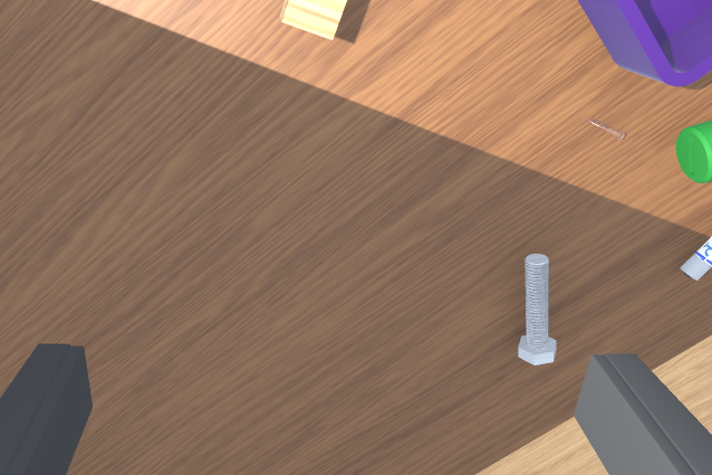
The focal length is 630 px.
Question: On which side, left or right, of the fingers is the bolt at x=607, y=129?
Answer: The bolt at x=607, y=129? right.

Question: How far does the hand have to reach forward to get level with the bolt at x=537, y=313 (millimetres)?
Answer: It's 312mm.

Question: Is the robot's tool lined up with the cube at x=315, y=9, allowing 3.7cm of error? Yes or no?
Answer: Yes.

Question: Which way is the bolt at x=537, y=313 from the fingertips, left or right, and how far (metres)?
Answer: 0.178m right, roughly.

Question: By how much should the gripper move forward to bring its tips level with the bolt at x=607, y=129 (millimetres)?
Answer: Something like 329mm.

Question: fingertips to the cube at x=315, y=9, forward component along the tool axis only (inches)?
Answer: 11.6in.

